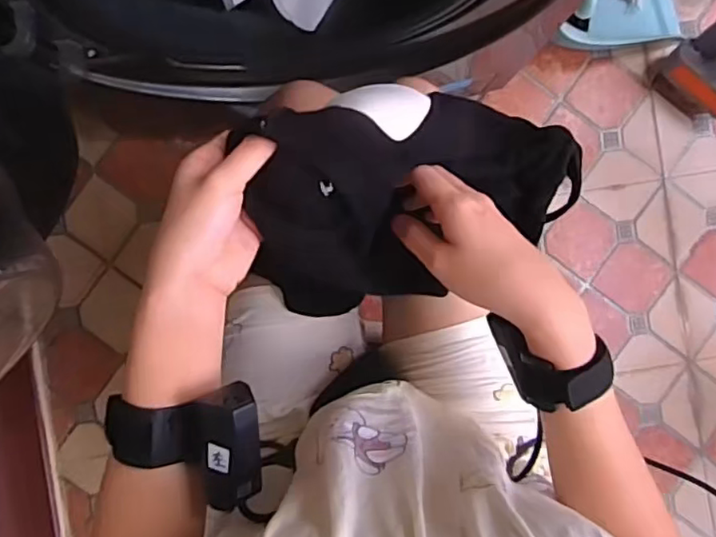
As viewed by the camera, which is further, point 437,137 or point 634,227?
point 634,227

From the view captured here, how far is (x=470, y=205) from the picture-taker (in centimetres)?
38.6

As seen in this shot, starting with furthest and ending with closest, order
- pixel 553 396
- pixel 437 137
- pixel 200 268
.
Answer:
pixel 437 137
pixel 553 396
pixel 200 268

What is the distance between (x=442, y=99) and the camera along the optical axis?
0.44 metres

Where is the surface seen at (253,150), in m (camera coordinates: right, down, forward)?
(-0.061, -0.069, 0.355)

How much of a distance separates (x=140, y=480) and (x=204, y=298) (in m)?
0.11

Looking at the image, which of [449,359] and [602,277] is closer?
[449,359]

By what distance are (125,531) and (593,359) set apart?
294 millimetres

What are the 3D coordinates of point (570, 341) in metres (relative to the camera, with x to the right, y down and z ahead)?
(0.129, 0.044, 0.370)

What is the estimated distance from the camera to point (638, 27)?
0.97m

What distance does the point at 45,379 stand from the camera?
0.91 meters

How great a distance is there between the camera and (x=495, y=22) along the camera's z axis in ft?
1.98

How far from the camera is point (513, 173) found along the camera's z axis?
0.48 meters

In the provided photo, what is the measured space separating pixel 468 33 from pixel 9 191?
466 mm

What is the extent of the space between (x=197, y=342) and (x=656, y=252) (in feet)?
2.80

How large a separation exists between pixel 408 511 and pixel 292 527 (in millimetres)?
59

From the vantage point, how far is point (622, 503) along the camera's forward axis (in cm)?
38.3

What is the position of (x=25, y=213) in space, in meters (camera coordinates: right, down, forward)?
(-0.311, -0.051, 0.570)

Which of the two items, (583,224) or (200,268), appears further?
(583,224)

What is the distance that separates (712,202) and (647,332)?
23.5 centimetres

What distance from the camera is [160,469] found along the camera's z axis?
358 millimetres

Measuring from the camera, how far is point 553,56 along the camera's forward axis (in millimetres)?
963

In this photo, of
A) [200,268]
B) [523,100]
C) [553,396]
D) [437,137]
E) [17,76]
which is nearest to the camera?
[200,268]
